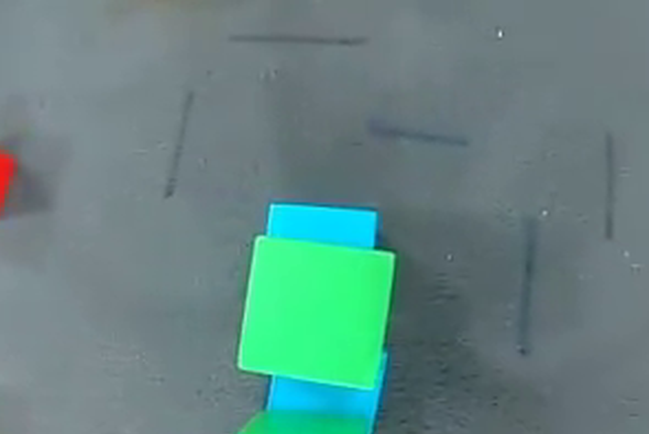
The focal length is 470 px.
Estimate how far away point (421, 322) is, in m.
0.15
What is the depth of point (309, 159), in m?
0.16
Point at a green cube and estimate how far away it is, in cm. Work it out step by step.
Position in the image: (320, 298)
Edges: (248, 302), (385, 322)
Apparent size = √((385 - 248)² + (322 - 302)²) = 138 px
Real size ≈ 2.9 cm
Distance from the camera = focal length · real size / apparent size = 470 · 2.9 / 138 = 9.9 cm
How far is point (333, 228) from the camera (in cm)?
12.5
